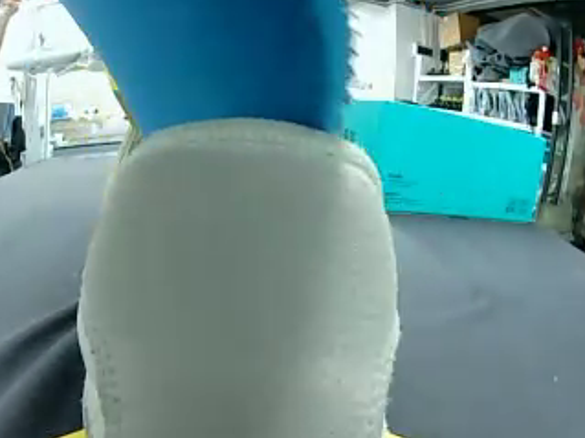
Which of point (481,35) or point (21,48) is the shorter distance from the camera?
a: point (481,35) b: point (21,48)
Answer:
b
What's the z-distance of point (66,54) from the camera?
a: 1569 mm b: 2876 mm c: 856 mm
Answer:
a
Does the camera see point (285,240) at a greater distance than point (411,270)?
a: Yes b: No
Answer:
b
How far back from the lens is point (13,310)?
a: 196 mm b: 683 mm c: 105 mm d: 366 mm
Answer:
a
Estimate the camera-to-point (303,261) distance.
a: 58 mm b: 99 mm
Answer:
a
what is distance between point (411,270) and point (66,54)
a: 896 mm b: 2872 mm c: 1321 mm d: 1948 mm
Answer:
d
